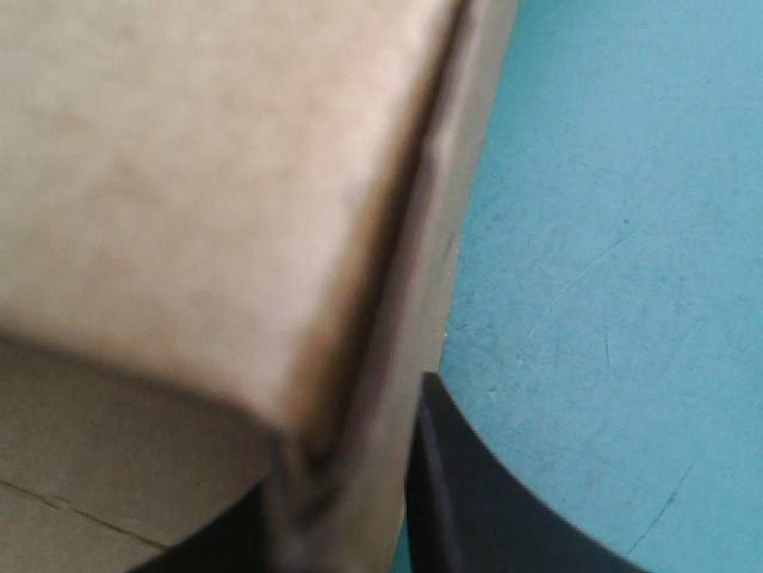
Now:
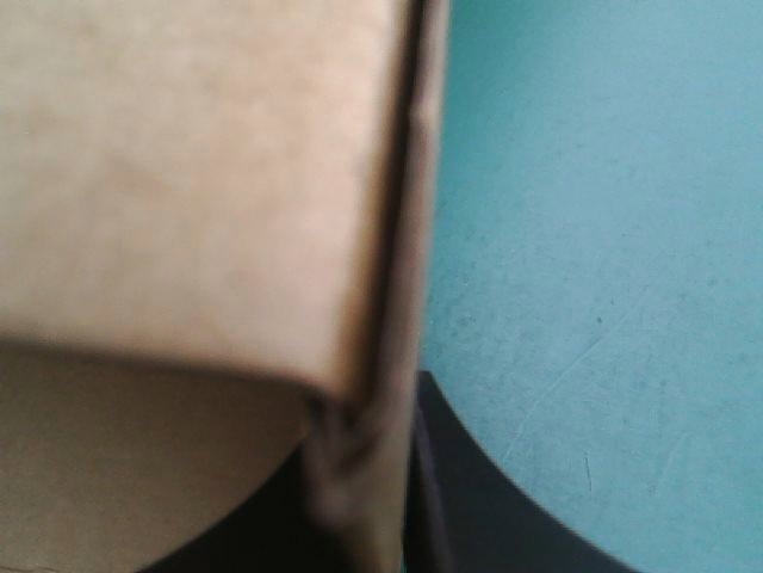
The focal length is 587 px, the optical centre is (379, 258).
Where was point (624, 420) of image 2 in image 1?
[643, 309]
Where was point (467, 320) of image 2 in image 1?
[502, 216]
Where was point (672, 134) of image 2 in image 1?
[706, 59]
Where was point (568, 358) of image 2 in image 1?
[594, 253]
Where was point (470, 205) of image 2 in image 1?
[509, 114]
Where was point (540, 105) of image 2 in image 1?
[581, 26]
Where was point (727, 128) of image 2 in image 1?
[758, 56]
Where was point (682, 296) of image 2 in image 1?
[706, 204]
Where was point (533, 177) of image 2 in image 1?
[571, 91]
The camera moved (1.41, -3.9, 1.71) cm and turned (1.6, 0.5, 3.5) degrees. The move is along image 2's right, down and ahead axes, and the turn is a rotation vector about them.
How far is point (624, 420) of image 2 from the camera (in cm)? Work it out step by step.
Match in image 1: (643, 309)
Lens distortion: small
Without the rotation = (643, 309) rotated by (-1.6, -0.5, -3.5) degrees = (641, 309)
Shift in y = 309 - 420 = -111 px
Pixels from centre = 309 - 258 = 51 px
Depth = (focal length * move down - pixels from centre * move ahead) / shift = (587 * (-3.9) - 51 * 1.71) / (-111) = (-2289.3 - 87.21) / (-111) = -2376.51 / (-111) = 21.4 cm
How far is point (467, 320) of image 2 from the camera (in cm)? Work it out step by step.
Match in image 1: (502, 216)
Lens distortion: small
Without the rotation = (502, 216) rotated by (-1.6, -0.5, -3.5) degrees = (494, 225)
Shift in y = 225 - 320 = -95 px
Pixels from centre = 225 - 258 = -33 px
Depth = (focal length * move down - pixels from centre * move ahead) / shift = (587 * (-3.9) - (-33) * 1.71) / (-95) = (-2289.3 - (-56.43)) / (-95) = -2232.87 / (-95) = 23.5 cm
